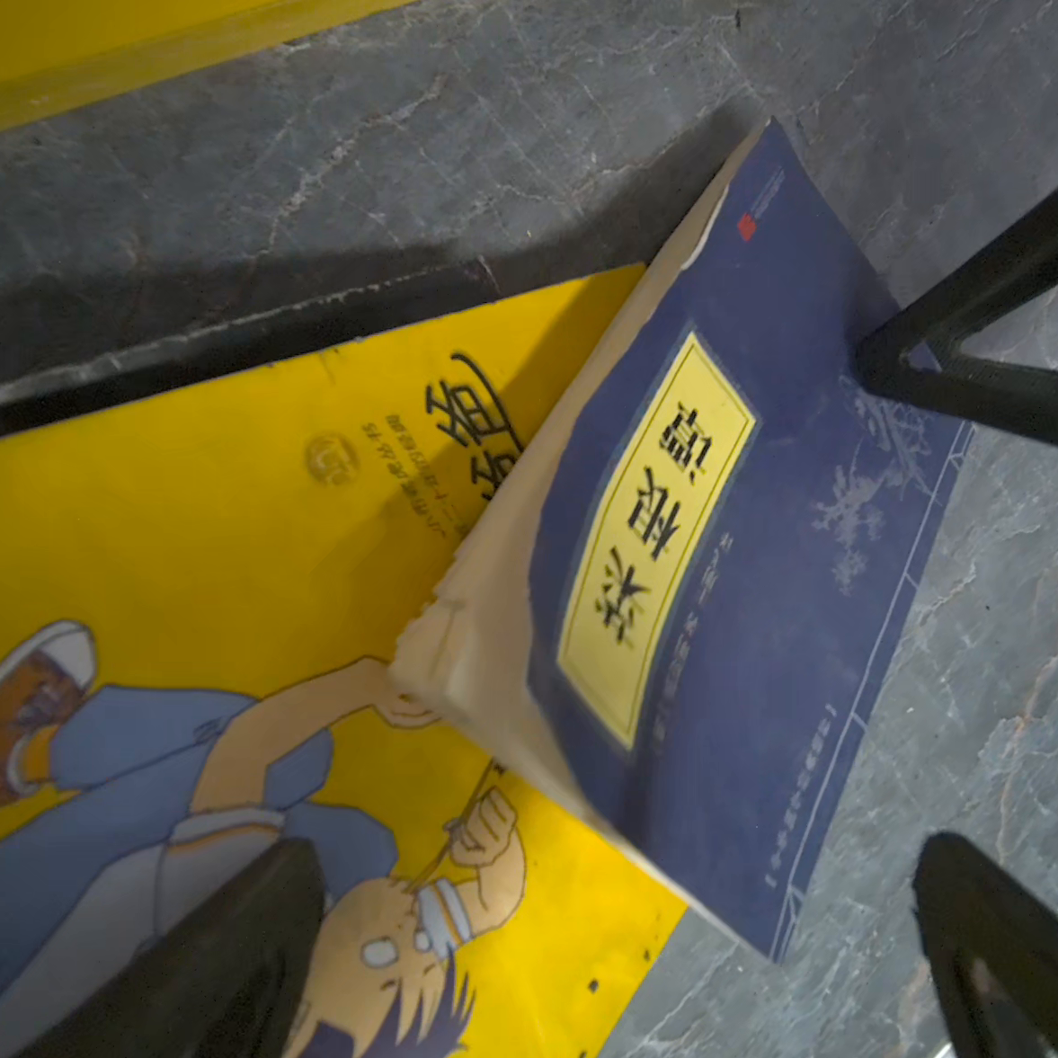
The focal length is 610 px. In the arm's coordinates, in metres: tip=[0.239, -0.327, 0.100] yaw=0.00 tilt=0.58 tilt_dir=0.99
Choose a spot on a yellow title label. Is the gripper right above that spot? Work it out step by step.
Yellow title label: pixel (694, 432)
Where the gripper would land: (544, 798)
Error right in the picture ≈ 0.043 m
Error up in the picture ≈ 0.074 m
Picture right, in the arm's axes = (cos(yaw), sin(yaw)) = (cos(0.00), sin(0.00)) = (1.000, 0.000)
Picture up, in the arm's axes = (-sin(yaw), cos(yaw)) = (0.000, 1.000)
Move = error right × picture right + error up × picture up = 0.043 × (1.000, 0.000) + 0.074 × (0.000, 1.000) = (0.043, 0.074) m
New position = tip + move = (0.239, -0.327) + (0.043, 0.074) = (0.282, -0.253) m
Distance to move = √(0.043² + 0.074²) = 0.086 m
Lined up (within 0.02 m)? 0.086 ≥ 0.02, so no
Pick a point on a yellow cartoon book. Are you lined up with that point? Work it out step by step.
Yellow cartoon book: pixel (65, 635)
Where the gripper would land: (544, 798)
Error right in the picture ≈ -0.077 m
Error up in the picture ≈ 0.036 m
Picture right, in the arm's axes = (cos(yaw), sin(yaw)) = (cos(0.00), sin(0.00)) = (1.000, 0.000)
Picture up, in the arm's axes = (-sin(yaw), cos(yaw)) = (0.000, 1.000)
Move = error right × picture right + error up × picture up = -0.077 × (1.000, 0.000) + 0.036 × (0.000, 1.000) = (-0.077, 0.036) m
New position = tip + move = (0.239, -0.327) + (-0.077, 0.036) = (0.162, -0.291) m
Distance to move = √((-0.077)² + 0.036²) = 0.085 m
Lined up (within 0.02 m)? 0.085 ≥ 0.02, so no
